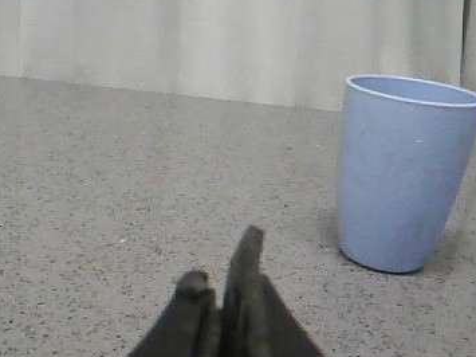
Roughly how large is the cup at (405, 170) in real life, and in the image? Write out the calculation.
True span ≈ 12.1 cm
Edges: (393, 271), (417, 79)
Apparent span = √((417 − 393)² + (271 − 79)²) = 193 px
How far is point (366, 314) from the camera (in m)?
0.342
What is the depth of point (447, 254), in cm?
42.9
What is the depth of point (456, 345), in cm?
32.2
